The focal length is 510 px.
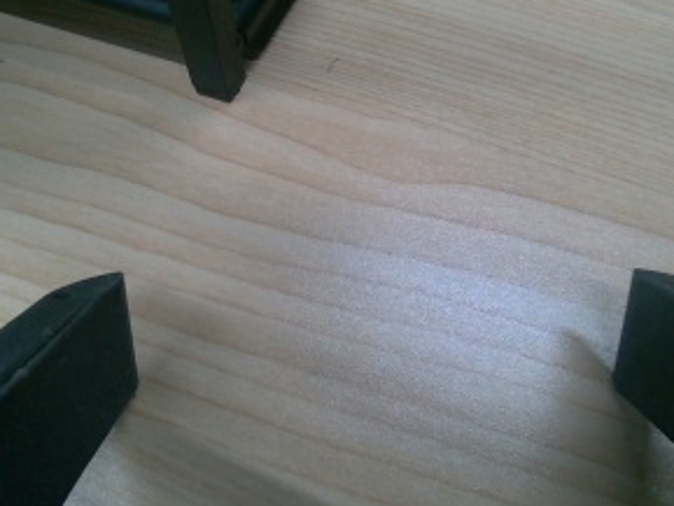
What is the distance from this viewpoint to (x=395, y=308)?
10.3 cm

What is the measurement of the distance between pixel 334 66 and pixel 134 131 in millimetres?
54

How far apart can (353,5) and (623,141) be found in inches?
3.20

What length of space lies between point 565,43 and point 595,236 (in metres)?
0.061

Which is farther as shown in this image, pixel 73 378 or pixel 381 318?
pixel 381 318

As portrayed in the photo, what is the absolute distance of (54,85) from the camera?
12.9cm

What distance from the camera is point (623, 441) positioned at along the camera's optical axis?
3.66 inches

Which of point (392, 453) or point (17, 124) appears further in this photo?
point (17, 124)

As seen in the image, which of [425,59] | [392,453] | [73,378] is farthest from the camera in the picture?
[425,59]

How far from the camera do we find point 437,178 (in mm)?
118

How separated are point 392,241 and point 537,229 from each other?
3.2cm

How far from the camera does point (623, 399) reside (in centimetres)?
9.6

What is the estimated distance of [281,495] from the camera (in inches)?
3.44

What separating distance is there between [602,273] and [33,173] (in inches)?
5.10

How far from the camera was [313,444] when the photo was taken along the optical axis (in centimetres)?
9.1

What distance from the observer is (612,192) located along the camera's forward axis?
0.384ft

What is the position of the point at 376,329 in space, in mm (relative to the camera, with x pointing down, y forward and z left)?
(15, 101, -8)

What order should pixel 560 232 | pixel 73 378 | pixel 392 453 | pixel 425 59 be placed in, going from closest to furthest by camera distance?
1. pixel 73 378
2. pixel 392 453
3. pixel 560 232
4. pixel 425 59

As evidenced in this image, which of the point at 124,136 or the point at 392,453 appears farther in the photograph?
the point at 124,136

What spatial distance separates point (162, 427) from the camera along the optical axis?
92mm

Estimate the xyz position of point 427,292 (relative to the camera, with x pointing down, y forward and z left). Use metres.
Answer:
(0.008, 0.105, -0.019)

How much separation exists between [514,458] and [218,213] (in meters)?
0.077

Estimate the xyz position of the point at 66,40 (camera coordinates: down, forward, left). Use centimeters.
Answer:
(-5.8, 13.7, 7.4)
